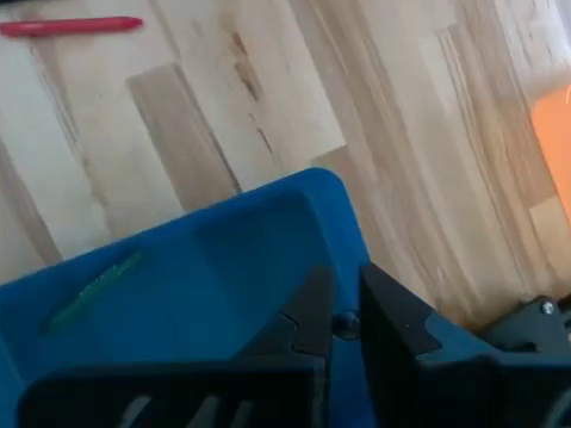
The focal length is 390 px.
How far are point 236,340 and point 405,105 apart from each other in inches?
8.88

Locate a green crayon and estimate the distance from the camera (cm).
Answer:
[94, 289], 27.6 cm

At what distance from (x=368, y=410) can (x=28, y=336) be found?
0.816 ft

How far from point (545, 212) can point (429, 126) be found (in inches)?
5.26

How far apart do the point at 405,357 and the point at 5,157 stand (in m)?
0.30

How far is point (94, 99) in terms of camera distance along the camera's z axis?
273 millimetres

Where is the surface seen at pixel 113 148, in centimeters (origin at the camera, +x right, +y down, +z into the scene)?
(-11.9, -4.6, 27.6)

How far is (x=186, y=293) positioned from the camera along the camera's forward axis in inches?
11.31

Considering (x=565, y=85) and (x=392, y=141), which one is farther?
(x=565, y=85)

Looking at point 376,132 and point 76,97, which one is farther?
point 376,132

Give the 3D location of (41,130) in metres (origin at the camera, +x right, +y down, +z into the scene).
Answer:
(-0.164, -0.056, 0.269)

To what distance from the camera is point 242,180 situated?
290 millimetres

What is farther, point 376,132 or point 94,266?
point 376,132

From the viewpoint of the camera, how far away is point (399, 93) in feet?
0.99

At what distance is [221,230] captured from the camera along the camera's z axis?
0.29 m

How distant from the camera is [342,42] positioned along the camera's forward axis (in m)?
0.29

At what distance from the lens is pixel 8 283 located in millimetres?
270

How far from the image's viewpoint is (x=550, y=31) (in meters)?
0.32
